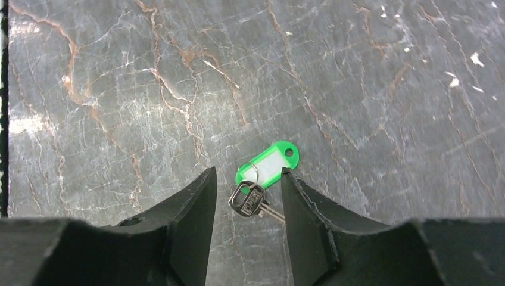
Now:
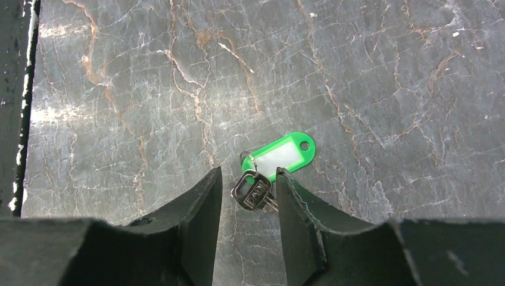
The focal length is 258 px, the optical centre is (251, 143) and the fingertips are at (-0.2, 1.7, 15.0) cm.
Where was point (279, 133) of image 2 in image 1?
[266, 142]
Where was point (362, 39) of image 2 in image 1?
[332, 54]
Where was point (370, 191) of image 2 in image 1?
[348, 187]
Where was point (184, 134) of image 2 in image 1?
[177, 149]
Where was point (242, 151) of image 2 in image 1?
[234, 161]
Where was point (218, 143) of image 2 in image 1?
[211, 155]
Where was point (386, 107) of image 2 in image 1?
[356, 113]
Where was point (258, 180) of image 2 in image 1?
[252, 189]
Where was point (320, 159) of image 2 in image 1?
[304, 163]
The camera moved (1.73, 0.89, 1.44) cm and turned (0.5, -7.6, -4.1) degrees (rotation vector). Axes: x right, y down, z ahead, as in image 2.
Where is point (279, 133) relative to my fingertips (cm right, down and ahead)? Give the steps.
Match in image 1: (266, 142)
Lens distortion: small
With the camera's turn undone = (266, 142) rotated by (-0.5, 7.6, 4.1) degrees = (301, 147)
Parallax in x = 301 - 279 = 22 px
Pixels from centre = 301 - 251 = 50 px
Depth = (focal length * move right - pixels from centre * move ahead) / parallax = (258 * 1.73 - 50 * 1.44) / 22 = (446.34 - 72) / 22 = 374.34 / 22 = 17.0 cm
Right of the camera = (x - centre x) * depth / focal length = (279 - 251) * 17.0 / 258 = 1.8 cm
Down from the camera = (y - centre y) * depth / focal length = (133 - 143) * 17.0 / 258 = -0.7 cm
From the fingertips = (right, down, depth) - fingertips = (1.8, -0.7, 17.0) - (-0.2, 1.7, 15.0) = (2.0, -2.4, 2.0) cm
Would the fingertips close on that exact spot? no
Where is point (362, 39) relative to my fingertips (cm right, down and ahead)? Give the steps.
Match in image 1: (332, 54)
Lens distortion: small
With the camera's turn undone = (332, 54) rotated by (-0.5, 7.6, 4.1) degrees = (378, 59)
Parallax in y = 59 - 39 = 20 px
Pixels from centre = 59 - 143 = -84 px
Depth = (focal length * move down - pixels from centre * move ahead) / parallax = (258 * 0.89 - (-84) * 1.44) / 20 = (229.62 - (-120.96)) / 20 = 350.58 / 20 = 17.5 cm
Right of the camera = (x - centre x) * depth / focal length = (362 - 251) * 17.5 / 258 = 7.5 cm
Down from the camera = (y - centre y) * depth / focal length = (39 - 143) * 17.5 / 258 = -7.1 cm
From the fingertips = (right, down, depth) - fingertips = (7.5, -7.1, 17.5) - (-0.2, 1.7, 15.0) = (7.7, -8.8, 2.5) cm
Would the fingertips close on that exact spot? no
